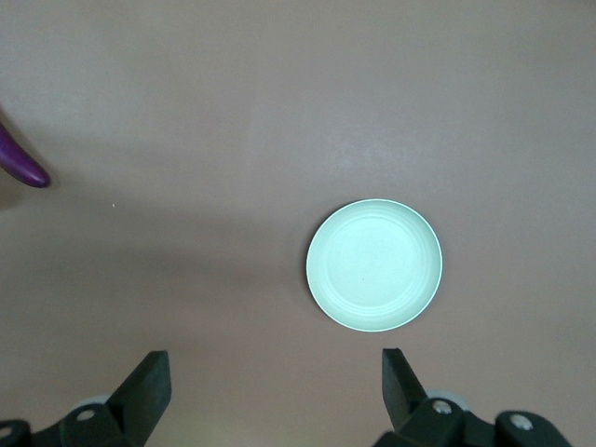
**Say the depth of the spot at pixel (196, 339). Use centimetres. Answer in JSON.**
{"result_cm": 63.2}

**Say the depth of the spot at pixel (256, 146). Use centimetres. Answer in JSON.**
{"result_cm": 59.0}

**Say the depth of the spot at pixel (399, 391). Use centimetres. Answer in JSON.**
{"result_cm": 12.1}

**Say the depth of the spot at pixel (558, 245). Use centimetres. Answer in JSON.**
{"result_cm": 60.5}

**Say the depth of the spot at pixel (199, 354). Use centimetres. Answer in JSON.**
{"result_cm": 63.6}

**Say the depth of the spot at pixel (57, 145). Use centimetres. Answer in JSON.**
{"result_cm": 59.2}

